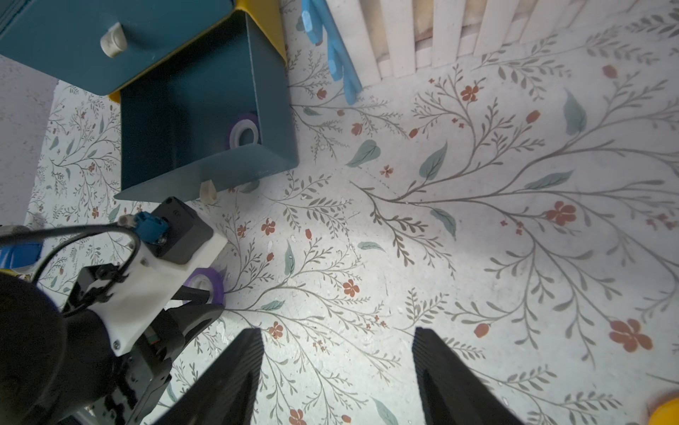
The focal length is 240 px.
Can you tell how far point (318, 194) is from the camera? A rough figure will do. Say it as you would aloud.
Answer: twenty-four centimetres
quick check: point (348, 72) or point (67, 127) closer to cam?
Answer: point (348, 72)
Give the 3D distance separating point (348, 72) and point (284, 18). A rough figure will do. Say it as you would aloud.
Answer: fourteen centimetres
How far is point (318, 194) to point (541, 180)? A rough figure will do. Say it as you would aloud.
Answer: eighteen centimetres
What depth does the camera see point (541, 180) at? A rough figure will do. Say it as you would aloud.
Answer: seventeen centimetres
Please determine how far apart point (240, 259) and point (67, 127) are. A rough figure will do. Say it as you would aloud.
Answer: forty-eight centimetres
Give me the difference in range between point (240, 259) and point (169, 325), the first being farther. A rough figure will do. Say it as you would aloud.
Answer: eight centimetres
depth of point (284, 18)
A rough figure will do. Say it as you would aloud.
Answer: twenty-eight centimetres
